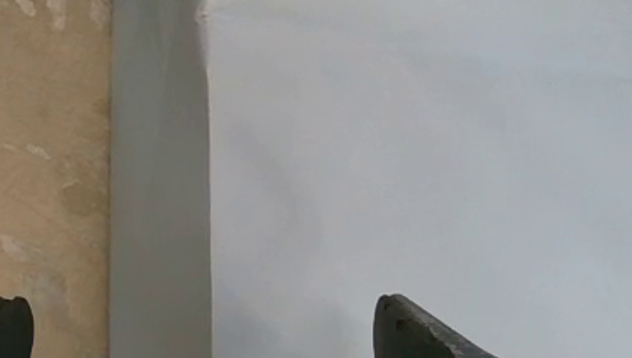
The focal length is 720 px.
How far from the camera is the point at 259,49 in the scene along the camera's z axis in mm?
183

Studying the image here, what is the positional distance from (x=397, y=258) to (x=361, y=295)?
1.5 cm

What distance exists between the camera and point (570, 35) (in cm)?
23.2

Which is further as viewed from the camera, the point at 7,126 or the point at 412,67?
the point at 7,126

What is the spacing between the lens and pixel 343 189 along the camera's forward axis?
0.627ft

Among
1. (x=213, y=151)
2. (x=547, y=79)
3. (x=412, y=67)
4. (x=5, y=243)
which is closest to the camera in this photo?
(x=213, y=151)

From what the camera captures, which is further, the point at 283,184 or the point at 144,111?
the point at 144,111

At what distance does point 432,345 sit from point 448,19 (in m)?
0.121

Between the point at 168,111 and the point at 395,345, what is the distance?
0.105 meters

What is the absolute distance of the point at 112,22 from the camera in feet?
0.891

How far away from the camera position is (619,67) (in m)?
0.241

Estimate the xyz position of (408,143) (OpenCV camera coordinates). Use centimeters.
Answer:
(2.5, -1.0, 20.1)

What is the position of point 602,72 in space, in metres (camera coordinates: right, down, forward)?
(0.089, -0.033, 0.237)

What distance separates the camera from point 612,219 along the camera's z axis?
237 mm

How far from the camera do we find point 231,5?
0.592 ft

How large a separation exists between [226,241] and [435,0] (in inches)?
3.60

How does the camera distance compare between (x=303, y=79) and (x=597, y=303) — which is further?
(x=597, y=303)

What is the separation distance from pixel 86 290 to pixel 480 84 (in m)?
0.155

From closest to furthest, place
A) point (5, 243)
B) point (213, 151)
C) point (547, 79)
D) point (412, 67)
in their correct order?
point (213, 151)
point (412, 67)
point (547, 79)
point (5, 243)

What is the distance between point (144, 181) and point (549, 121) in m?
0.125

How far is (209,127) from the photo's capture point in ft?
0.577

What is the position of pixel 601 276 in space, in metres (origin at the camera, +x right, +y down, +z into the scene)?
(0.087, 0.030, 0.233)

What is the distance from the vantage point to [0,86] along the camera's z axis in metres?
0.251
